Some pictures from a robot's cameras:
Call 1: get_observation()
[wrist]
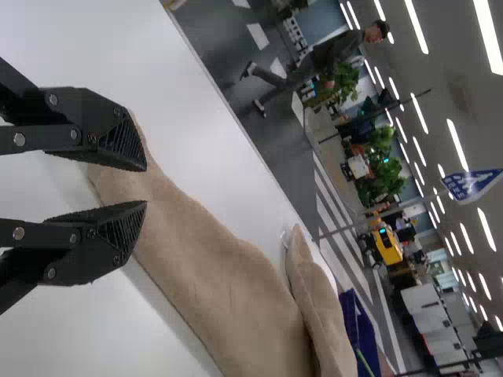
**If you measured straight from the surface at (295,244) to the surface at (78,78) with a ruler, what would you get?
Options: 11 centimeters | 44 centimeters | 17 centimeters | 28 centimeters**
44 centimeters

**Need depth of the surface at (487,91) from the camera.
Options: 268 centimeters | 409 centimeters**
409 centimeters

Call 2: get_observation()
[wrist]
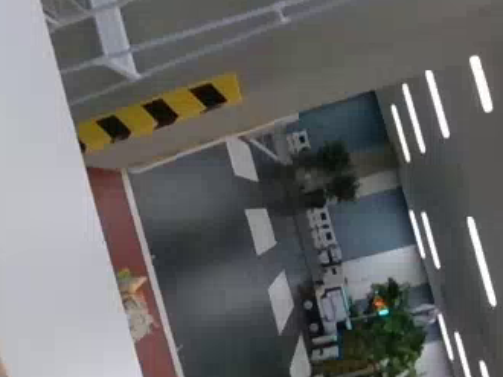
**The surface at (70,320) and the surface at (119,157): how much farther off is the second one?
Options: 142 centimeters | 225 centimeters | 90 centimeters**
225 centimeters

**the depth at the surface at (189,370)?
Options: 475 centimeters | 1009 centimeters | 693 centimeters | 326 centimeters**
326 centimeters

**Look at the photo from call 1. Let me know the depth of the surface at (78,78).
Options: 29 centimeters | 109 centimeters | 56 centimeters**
29 centimeters

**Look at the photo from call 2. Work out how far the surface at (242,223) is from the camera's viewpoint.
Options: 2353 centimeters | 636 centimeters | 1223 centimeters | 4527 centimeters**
636 centimeters

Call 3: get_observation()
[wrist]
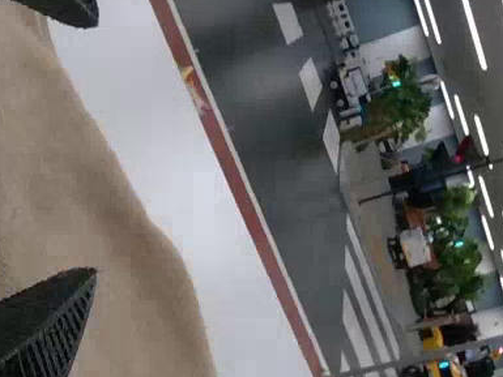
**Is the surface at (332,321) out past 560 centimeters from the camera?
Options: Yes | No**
No

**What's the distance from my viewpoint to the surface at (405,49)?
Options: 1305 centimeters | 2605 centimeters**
1305 centimeters

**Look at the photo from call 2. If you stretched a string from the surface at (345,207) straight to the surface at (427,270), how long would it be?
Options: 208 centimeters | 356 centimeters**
208 centimeters

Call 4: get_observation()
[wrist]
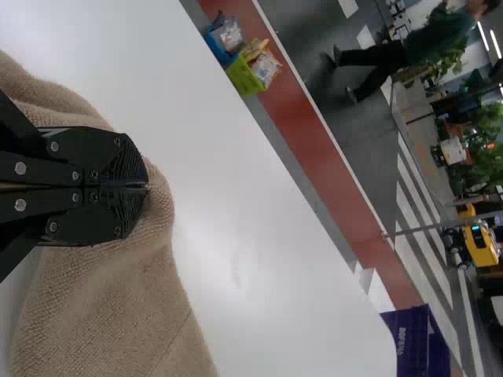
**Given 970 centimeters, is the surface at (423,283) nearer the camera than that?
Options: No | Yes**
Yes

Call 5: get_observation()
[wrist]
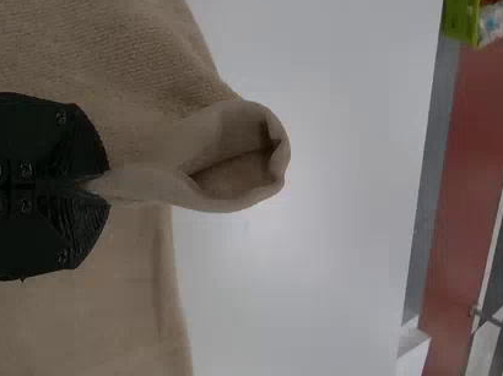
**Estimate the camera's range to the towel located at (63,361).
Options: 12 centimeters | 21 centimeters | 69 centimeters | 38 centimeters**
38 centimeters

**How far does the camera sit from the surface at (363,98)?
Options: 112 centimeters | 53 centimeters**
53 centimeters

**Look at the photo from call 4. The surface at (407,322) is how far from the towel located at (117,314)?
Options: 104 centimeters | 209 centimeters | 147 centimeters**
209 centimeters

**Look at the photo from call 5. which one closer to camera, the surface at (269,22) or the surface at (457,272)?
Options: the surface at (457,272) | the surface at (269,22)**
the surface at (269,22)

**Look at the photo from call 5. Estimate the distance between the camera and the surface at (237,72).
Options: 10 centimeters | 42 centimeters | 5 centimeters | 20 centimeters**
42 centimeters

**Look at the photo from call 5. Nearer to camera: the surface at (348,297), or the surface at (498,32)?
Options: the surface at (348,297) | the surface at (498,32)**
the surface at (348,297)

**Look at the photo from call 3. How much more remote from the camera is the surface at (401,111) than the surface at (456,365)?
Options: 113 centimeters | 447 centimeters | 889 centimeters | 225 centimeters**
225 centimeters

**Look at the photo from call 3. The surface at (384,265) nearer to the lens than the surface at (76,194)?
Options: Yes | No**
No

